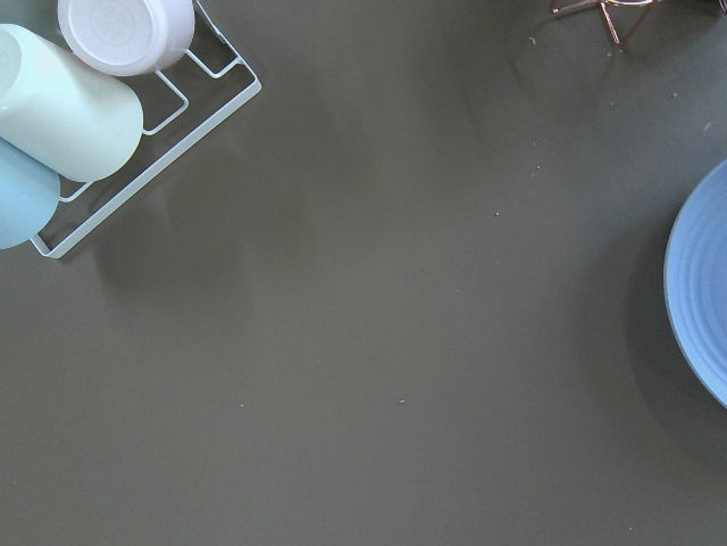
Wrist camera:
- At which pixel can you see the plate, and how far away, in centimeters?
- (704, 296), 38.7 cm
